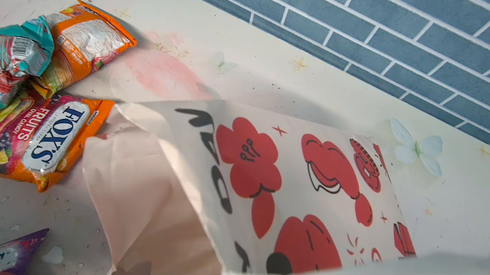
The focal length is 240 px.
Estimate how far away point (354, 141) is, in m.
0.249
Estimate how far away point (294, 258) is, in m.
0.127
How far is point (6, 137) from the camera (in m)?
0.272
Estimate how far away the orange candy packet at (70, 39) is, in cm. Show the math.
Physical size ≈ 10.6 cm
Edge pixels: (55, 12), (89, 73)
Size in the image = √((89 − 55)² + (73 − 12)²) = 70 px
Distance = focal length × physical size / size in the image = 240 × 10.6 / 70 = 36.3 cm
